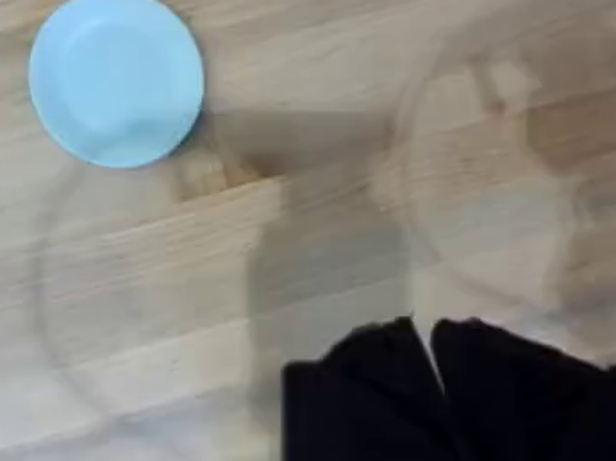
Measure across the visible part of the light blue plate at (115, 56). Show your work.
Physical span ≈ 11.4 cm
Opposite edges: (29, 78), (202, 78)
Span in the image = 202 - 29 = 173 px
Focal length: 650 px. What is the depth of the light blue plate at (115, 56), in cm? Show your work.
Depth = focal length * physical span / span in the image = 650 * 11.4 / 173 = 42.8 cm
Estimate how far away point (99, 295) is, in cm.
45.9
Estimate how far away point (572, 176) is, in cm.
46.8
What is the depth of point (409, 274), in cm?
47.1
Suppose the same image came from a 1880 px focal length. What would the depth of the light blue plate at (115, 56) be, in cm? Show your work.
Depth = focal length * physical span / span in the image = 1880 * 11.4 / 173 = 123.9 cm
